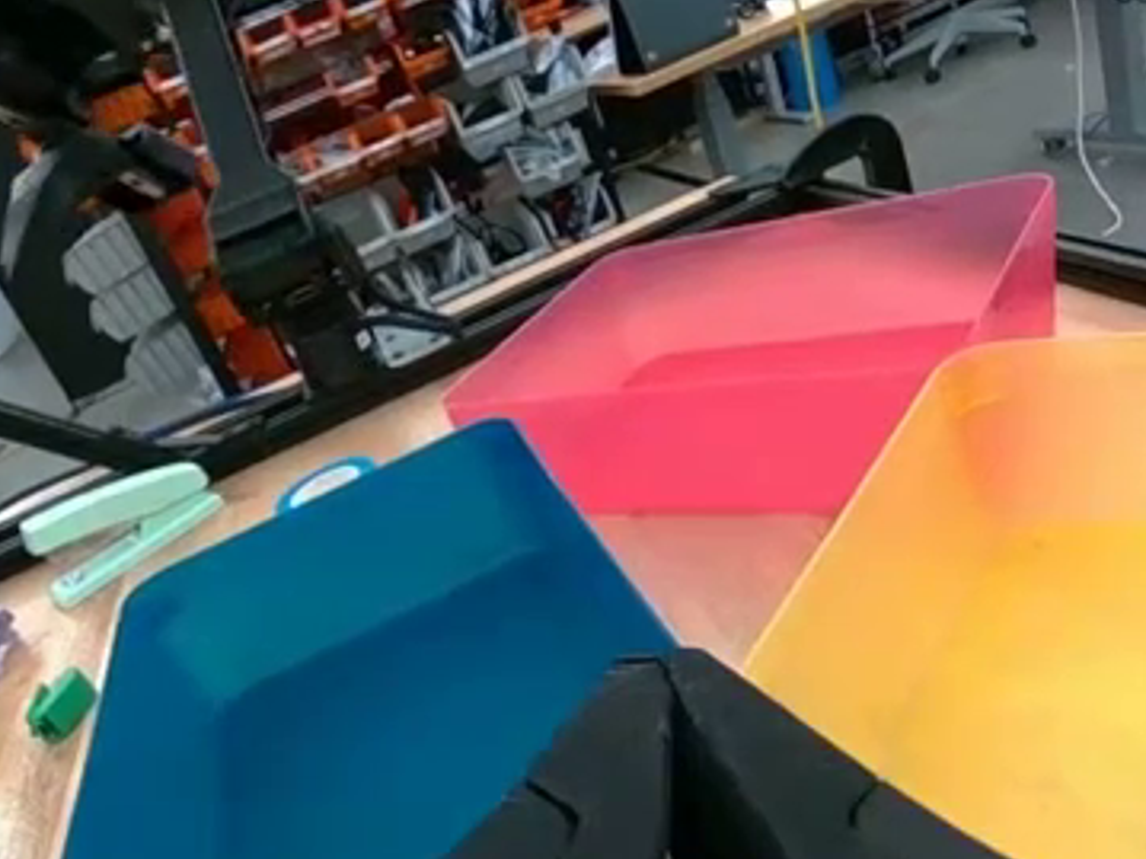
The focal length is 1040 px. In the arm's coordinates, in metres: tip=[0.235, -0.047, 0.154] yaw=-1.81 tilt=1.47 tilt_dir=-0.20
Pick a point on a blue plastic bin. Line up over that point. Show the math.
Blue plastic bin: pixel (365, 656)
Spot straight below the gripper: below the image
Gap right in the image: about -0.163 m
Gap up in the image: about 0.298 m
Image right, in the arm's axes = (cos(yaw), sin(yaw)) = (cos(-1.81), sin(-1.81)) = (-0.237, -0.972)
Image up, in the arm's axes = (-sin(yaw), cos(yaw)) = (0.972, -0.237)
Move = gap right * image right + gap up * image up = -0.163 * (-0.237, -0.972) + 0.298 * (0.972, -0.237) = (0.328, 0.088) m
New position = tip + move = (0.235, -0.047) + (0.328, 0.088) = (0.563, 0.041) m
Length of the move = sqrt(0.328^2 + 0.088^2) = 0.340 m
Lined up to begin with (within 0.02 m)? 0.340 >= 0.02, so no
